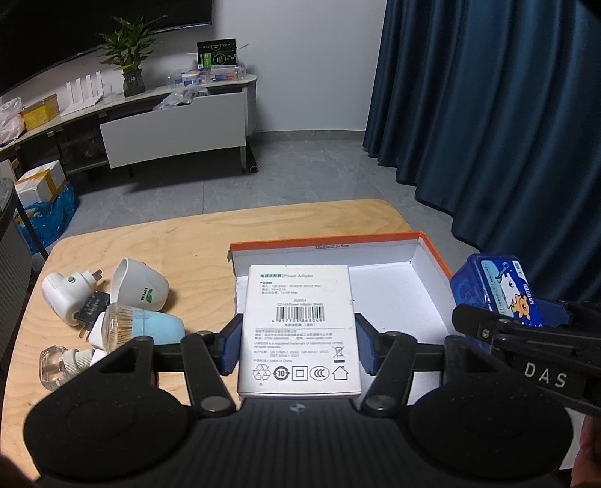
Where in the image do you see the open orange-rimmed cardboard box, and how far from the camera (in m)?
[379, 244], 0.319 m

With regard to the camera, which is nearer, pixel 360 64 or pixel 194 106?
pixel 194 106

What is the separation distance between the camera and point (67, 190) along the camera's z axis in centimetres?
93.6

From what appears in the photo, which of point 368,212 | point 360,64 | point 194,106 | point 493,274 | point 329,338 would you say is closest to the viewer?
point 329,338

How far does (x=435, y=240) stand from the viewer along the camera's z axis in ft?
3.324

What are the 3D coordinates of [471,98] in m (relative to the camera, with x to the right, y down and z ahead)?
(0.653, -0.604, 0.789)

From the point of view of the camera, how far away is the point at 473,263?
15.7 centimetres

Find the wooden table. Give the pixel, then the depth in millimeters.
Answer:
[180, 240], 359 millimeters

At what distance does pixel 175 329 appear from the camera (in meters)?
0.222

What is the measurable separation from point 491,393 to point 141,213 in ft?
4.027

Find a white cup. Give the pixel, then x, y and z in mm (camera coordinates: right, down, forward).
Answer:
(139, 285), at (-155, 28, 240)

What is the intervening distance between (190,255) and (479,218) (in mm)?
1031

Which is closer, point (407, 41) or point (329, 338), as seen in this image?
point (329, 338)

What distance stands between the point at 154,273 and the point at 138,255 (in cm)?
10.4

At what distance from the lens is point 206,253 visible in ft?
1.130

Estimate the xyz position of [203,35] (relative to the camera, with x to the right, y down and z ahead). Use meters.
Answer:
(-0.482, -1.117, 1.017)

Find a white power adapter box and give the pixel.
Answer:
(299, 330)

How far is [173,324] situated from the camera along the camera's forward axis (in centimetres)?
22.4

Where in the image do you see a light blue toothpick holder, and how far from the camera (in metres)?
(143,327), 0.201 metres

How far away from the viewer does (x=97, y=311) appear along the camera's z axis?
242 millimetres

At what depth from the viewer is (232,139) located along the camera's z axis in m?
1.039

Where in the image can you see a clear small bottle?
[60, 364]
